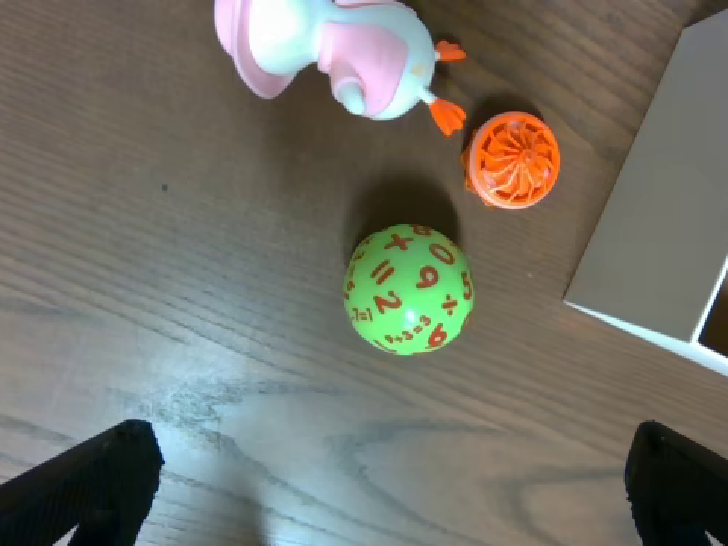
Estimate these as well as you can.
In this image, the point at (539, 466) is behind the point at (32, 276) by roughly 6 cm.
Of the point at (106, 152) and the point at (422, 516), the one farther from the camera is the point at (422, 516).
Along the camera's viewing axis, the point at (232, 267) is 27 cm out.
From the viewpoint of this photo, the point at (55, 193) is 25 cm away.
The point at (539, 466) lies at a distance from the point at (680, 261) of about 16 cm.
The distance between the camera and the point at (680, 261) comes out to 23 cm.
